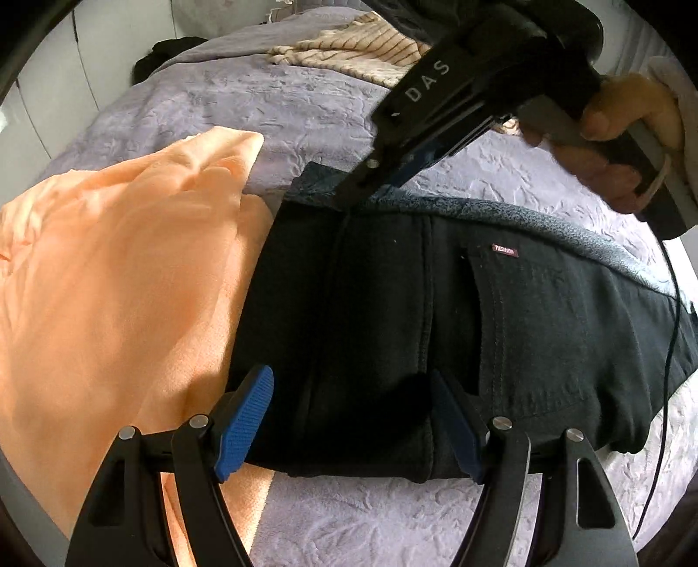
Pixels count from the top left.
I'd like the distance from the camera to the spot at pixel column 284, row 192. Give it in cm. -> 18.7 centimetres
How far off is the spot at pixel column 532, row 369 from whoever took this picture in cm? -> 12.8 centimetres
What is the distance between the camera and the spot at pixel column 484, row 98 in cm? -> 7.7 centimetres
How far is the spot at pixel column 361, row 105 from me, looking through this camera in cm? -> 26.6 centimetres
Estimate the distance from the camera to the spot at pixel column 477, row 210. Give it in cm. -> 16.8 centimetres
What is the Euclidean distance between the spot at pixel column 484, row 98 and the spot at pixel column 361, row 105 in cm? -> 24.7 centimetres
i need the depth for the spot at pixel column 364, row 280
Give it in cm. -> 14.4 centimetres
